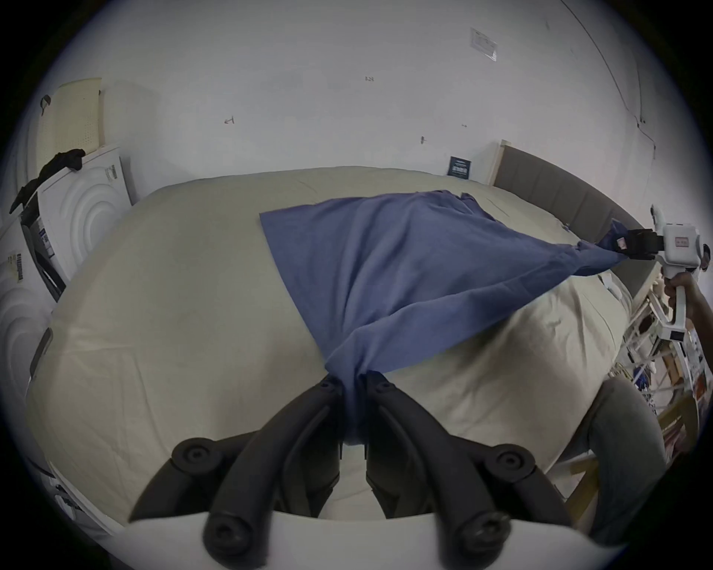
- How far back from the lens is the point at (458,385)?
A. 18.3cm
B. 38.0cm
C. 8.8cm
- A
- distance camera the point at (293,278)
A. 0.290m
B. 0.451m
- A
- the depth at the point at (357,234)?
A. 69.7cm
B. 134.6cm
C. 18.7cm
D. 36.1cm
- D
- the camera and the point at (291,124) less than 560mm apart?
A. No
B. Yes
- A
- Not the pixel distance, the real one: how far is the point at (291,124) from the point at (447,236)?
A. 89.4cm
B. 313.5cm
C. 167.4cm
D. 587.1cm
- A
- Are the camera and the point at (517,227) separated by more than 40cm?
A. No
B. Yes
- B
